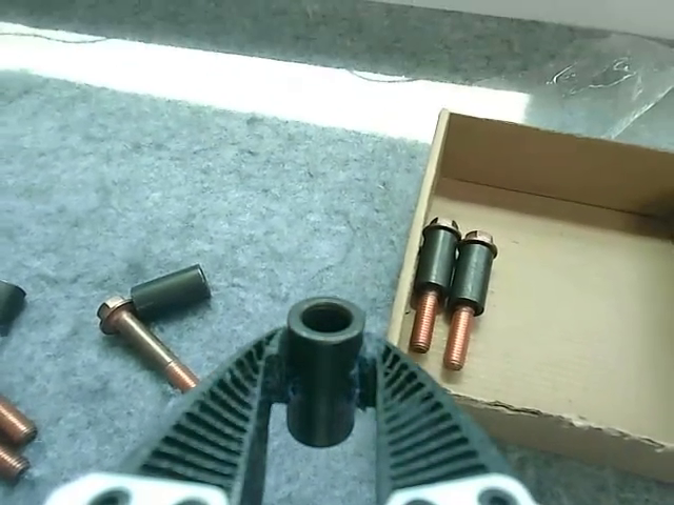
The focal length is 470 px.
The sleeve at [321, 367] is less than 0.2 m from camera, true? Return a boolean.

True

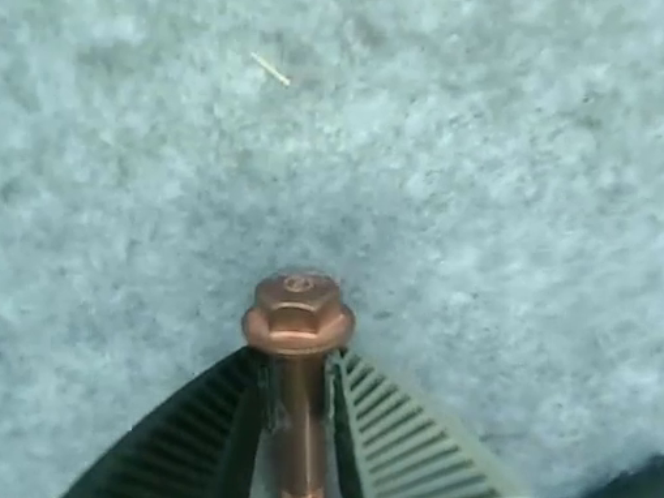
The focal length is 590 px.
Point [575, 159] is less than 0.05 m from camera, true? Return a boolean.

False

